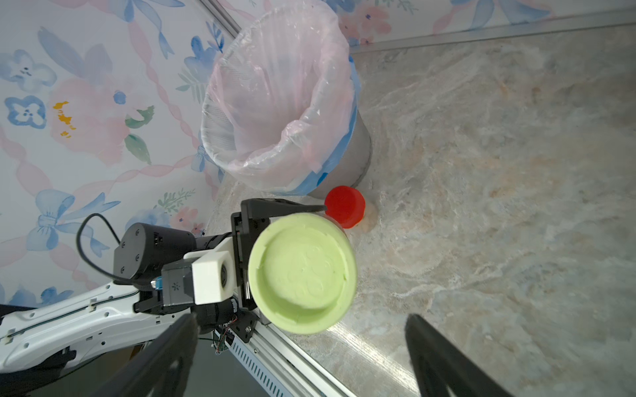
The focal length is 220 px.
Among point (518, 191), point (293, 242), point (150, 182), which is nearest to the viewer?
point (293, 242)

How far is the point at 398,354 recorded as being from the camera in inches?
16.09

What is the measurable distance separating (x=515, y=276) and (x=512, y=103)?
11.26 inches

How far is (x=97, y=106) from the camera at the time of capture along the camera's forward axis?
0.551 metres

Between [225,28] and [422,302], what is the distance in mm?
936

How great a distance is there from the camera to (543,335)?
324mm

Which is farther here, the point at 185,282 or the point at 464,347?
the point at 464,347

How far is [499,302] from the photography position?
13.98 inches

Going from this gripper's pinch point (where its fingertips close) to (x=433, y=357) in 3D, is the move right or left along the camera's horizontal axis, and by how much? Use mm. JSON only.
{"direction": "right", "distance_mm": 43}

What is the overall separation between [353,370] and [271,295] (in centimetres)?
40.4

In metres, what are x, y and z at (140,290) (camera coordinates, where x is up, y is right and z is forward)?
(-0.112, -0.213, 0.290)

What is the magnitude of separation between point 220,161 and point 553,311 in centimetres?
53.6

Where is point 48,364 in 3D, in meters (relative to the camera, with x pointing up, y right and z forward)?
(-0.233, -0.383, 0.332)

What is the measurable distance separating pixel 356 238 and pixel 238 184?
1.430 ft

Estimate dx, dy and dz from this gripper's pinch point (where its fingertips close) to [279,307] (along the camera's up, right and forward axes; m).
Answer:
(-0.018, -0.017, 0.055)

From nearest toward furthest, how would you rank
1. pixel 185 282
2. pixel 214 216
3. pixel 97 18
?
pixel 185 282, pixel 97 18, pixel 214 216

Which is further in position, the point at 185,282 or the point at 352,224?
the point at 352,224

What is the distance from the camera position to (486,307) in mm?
361

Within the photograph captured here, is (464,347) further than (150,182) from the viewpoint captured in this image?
No

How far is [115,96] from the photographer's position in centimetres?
57.3

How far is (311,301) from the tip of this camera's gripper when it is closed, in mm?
58

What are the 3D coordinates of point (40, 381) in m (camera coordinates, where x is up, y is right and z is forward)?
(-0.255, -0.391, 0.330)

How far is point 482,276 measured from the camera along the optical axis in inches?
14.68

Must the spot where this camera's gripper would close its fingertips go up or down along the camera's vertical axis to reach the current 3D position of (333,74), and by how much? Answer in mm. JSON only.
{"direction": "up", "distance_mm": 193}

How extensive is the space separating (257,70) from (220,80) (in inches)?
2.94

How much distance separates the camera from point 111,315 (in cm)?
29.0

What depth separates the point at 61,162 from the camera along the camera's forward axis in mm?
519
